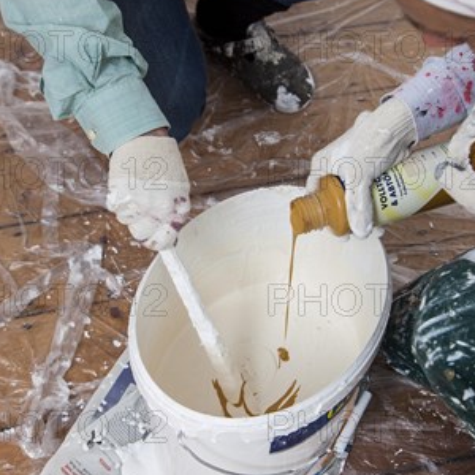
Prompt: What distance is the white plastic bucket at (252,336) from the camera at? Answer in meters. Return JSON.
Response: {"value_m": 1.619}

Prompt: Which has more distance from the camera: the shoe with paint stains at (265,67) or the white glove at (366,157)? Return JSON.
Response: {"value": "shoe with paint stains"}

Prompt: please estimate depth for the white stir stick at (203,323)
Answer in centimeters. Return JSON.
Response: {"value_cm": 146.8}

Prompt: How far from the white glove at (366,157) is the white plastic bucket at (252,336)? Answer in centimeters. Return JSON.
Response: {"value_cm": 28.5}

